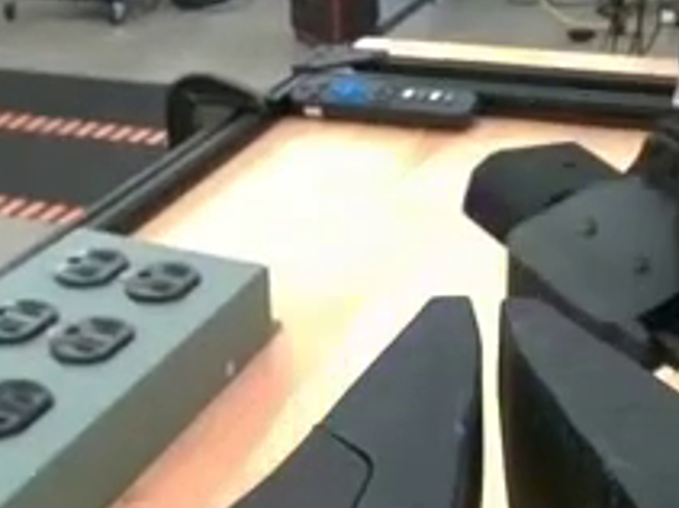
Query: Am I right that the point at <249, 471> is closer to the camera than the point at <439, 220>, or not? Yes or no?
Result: Yes
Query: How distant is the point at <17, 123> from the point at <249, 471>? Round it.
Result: 3.00 m
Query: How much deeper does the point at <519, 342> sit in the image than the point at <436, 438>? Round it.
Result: 0.02 m
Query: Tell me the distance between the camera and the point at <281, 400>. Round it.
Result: 0.46 m
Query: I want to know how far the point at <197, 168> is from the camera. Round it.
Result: 0.68 m
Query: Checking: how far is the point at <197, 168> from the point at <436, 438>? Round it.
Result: 0.62 m
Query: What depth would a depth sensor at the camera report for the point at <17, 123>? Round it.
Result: 3.23 m
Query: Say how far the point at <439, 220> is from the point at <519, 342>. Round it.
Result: 0.52 m
